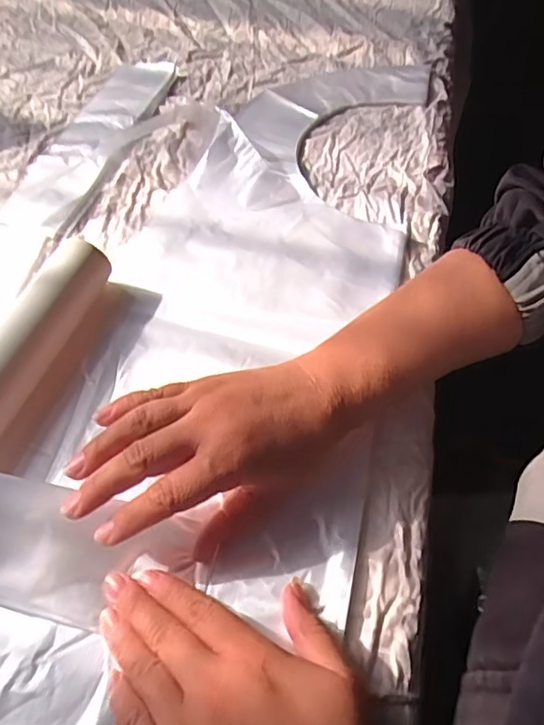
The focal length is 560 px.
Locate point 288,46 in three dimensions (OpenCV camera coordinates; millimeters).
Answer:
(18, -351, 606)

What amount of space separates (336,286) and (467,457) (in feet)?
0.745

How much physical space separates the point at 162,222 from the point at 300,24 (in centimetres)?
34.0

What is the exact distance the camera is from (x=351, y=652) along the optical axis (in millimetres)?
283

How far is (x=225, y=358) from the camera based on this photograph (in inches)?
14.95

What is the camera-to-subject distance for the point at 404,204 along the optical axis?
46.8 cm

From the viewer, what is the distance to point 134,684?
258 millimetres

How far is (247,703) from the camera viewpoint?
0.236m

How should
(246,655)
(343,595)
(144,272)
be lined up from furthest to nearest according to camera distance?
(144,272) → (343,595) → (246,655)

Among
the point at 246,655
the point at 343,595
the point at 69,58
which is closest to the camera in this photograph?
the point at 246,655

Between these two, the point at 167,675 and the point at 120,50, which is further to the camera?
the point at 120,50

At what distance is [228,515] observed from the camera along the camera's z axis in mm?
303

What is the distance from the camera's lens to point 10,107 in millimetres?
545

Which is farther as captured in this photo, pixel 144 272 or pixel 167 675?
pixel 144 272

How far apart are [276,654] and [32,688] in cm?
11.7

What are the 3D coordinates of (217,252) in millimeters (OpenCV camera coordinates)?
(-42, -86, 436)

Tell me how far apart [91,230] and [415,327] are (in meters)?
0.279

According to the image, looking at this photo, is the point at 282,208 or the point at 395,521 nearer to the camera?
the point at 395,521

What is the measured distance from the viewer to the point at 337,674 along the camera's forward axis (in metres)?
0.252

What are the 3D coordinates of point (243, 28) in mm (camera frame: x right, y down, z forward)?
(-33, -383, 627)

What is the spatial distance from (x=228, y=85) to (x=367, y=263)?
0.279 meters

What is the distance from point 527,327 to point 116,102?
0.432 m

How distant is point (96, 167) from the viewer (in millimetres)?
479
